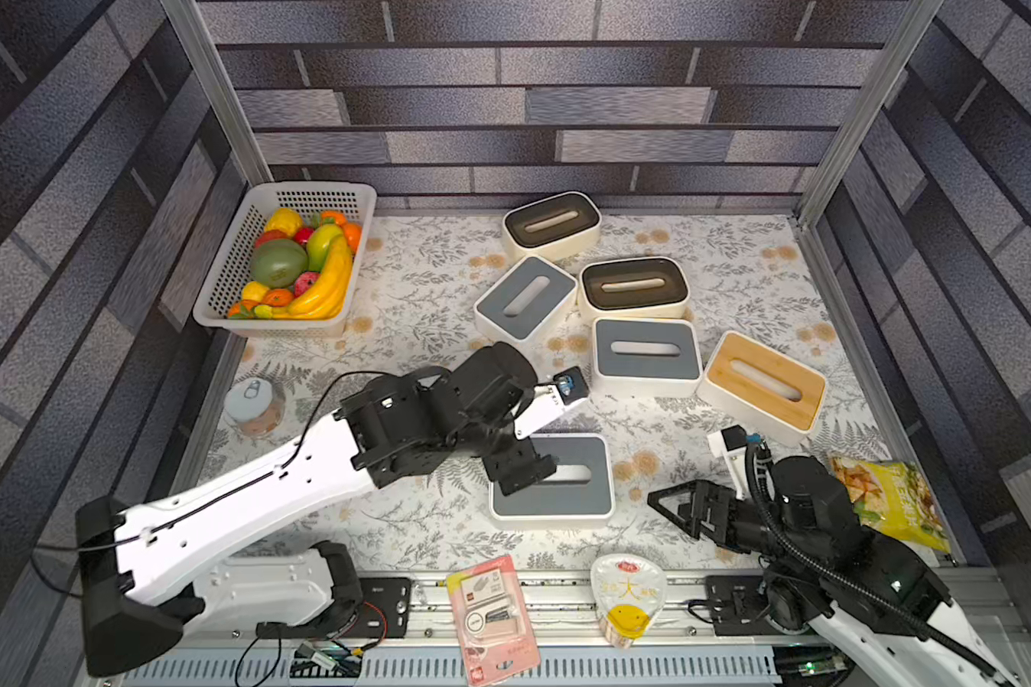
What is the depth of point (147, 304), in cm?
83.8
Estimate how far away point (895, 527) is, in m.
0.78
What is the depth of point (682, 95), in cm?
106.1
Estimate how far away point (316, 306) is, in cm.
97.8
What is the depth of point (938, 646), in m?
0.52
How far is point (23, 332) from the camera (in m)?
0.62
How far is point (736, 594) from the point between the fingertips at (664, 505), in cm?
16.5
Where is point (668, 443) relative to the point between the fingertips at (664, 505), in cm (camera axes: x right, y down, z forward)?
5.1, -3.2, 16.0
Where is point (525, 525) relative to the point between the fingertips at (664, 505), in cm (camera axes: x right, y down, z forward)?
-18.5, 6.2, 7.3
